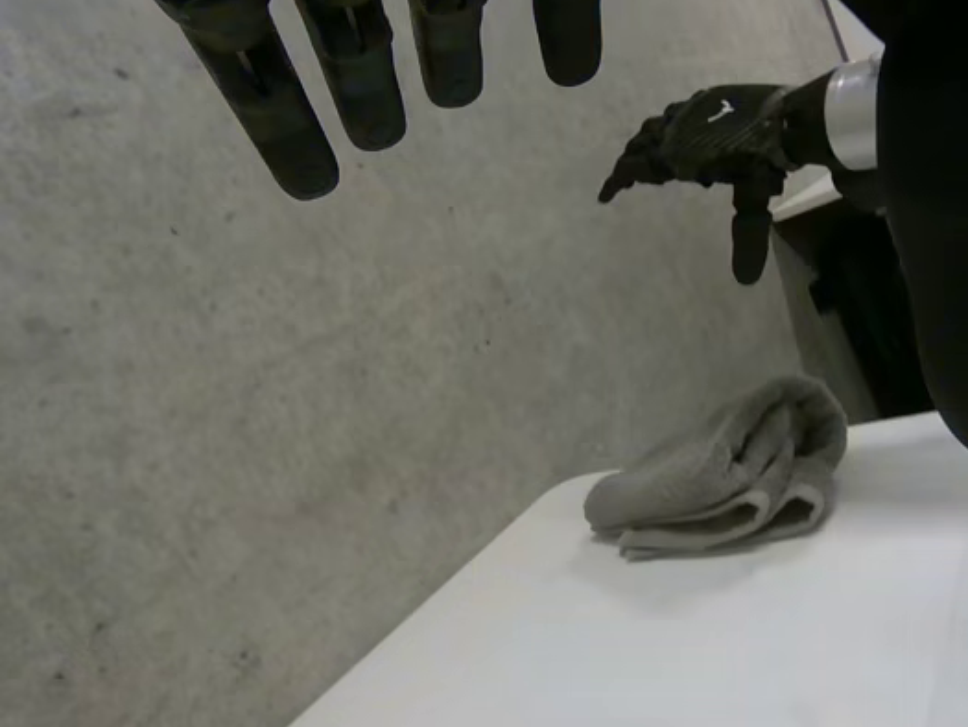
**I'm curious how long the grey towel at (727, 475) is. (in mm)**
230mm

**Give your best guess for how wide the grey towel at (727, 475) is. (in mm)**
96mm

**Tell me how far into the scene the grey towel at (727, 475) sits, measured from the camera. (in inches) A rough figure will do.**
22in

